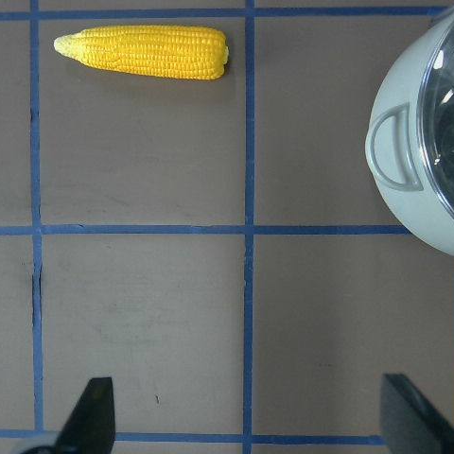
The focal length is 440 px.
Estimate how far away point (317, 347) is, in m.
0.489
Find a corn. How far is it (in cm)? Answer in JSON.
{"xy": [162, 51], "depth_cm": 43.9}
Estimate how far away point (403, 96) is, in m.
0.370
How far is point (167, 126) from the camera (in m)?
0.485
